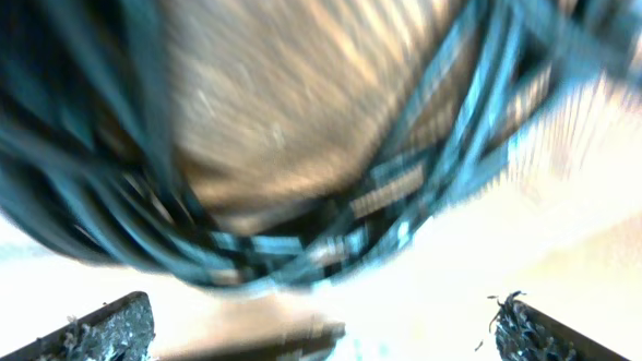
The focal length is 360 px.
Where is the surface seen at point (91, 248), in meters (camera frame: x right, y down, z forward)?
(-0.054, 0.016, 0.084)

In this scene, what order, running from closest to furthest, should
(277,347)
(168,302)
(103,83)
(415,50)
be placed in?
(103,83), (415,50), (168,302), (277,347)

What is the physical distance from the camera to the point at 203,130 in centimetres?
8.4

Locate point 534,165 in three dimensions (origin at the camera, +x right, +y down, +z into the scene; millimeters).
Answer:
(122, -9, 199)

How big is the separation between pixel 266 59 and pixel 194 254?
5.4cm

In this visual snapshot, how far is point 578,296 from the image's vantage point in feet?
2.238

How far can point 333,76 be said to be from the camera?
3.31 inches

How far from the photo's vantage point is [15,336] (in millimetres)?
139

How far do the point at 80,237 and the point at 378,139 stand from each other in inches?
3.36

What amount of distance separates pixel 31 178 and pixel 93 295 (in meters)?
0.084

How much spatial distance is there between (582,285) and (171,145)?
84.9 cm

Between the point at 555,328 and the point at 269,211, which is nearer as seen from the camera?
the point at 555,328

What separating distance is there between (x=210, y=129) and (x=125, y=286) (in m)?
0.092

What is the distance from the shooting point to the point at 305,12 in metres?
0.067

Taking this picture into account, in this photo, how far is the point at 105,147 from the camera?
0.241 ft

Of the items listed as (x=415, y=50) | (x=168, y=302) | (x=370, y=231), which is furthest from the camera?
(x=168, y=302)

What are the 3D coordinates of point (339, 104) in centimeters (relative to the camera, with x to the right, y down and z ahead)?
(0.5, -2.0, 9.3)

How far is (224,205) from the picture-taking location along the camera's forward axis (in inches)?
4.52

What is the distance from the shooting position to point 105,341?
0.248 ft

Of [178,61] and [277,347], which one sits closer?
[178,61]

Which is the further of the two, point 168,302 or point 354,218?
point 168,302

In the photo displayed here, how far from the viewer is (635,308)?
64.0 cm
